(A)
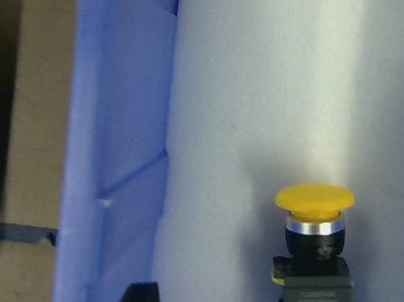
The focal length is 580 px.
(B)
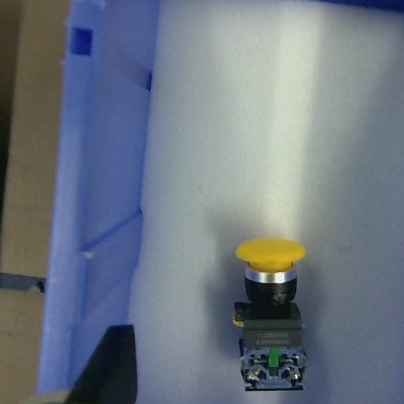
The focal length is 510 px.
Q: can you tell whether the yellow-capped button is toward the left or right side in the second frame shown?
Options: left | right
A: right
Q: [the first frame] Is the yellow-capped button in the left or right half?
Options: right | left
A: right
